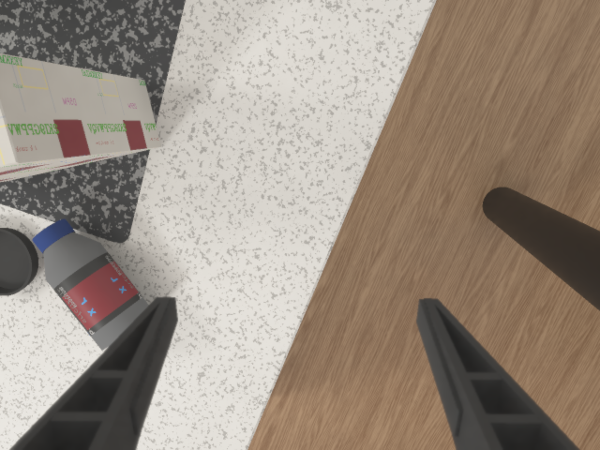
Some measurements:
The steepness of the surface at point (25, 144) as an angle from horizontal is 90°.
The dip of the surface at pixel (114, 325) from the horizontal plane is 20°.
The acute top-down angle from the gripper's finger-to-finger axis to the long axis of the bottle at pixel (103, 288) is 53°.
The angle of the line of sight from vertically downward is 13°.
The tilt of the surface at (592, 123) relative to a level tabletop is 0°.
